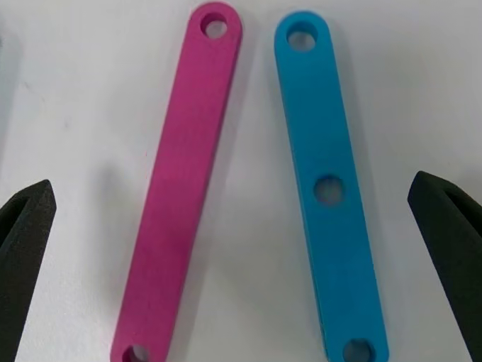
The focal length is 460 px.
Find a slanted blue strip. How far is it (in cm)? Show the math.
Pixel: (344, 282)
Opposite edges: (300, 201), (358, 191)
Size in the image = √((358 - 300)² + (201 - 191)²) = 59 px
Real size ≈ 1.8 cm
Distance from the camera = focal length · real size / size in the image = 460 · 1.8 / 59 = 14.0 cm
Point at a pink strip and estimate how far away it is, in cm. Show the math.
Pixel: (200, 94)
Opposite edges: (149, 187), (204, 200)
Size in the image = √((204 - 149)² + (200 - 187)²) = 57 px
Real size ≈ 1.8 cm
Distance from the camera = focal length · real size / size in the image = 460 · 1.8 / 57 = 14.5 cm
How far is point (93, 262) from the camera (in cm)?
15.9
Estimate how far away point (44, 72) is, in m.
0.167
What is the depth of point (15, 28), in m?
0.170
